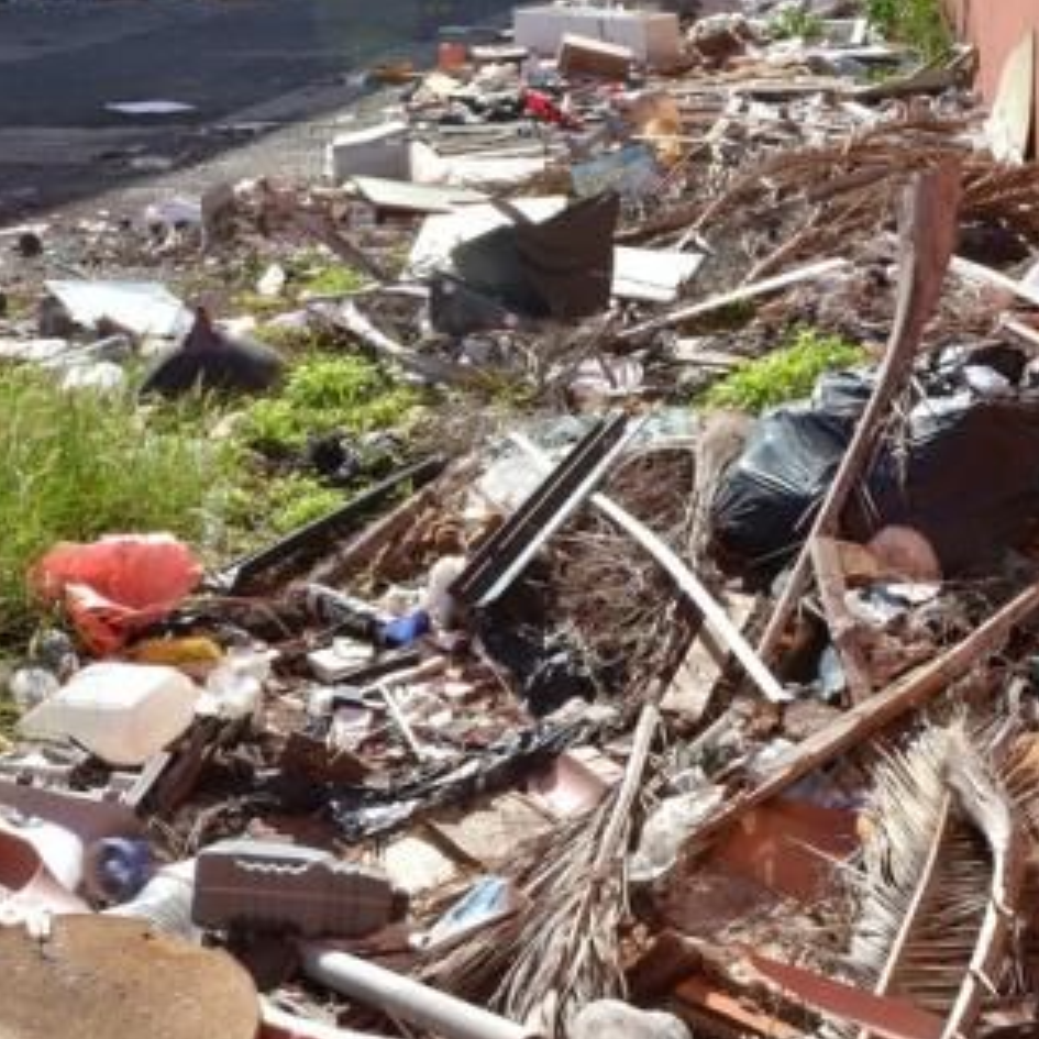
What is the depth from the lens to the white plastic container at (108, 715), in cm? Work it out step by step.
Edges: (21, 716), (195, 716)
Physical size across the view ≈ 31.8 cm
Size in the image = 195 − 21 = 174 px
Focal length ≈ 1850 px
Depth = focal length × physical size / size in the image = 1850 × 31.8 / 174 = 338.1 cm
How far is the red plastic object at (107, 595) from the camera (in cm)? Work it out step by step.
Edges: (31, 582), (203, 581)
Physical size across the view ≈ 36.9 cm
Size in the image = √((203 − 31)² + (582 − 581)²) = 172 px
Depth = focal length × physical size / size in the image = 1850 × 36.9 / 172 = 396.9 cm
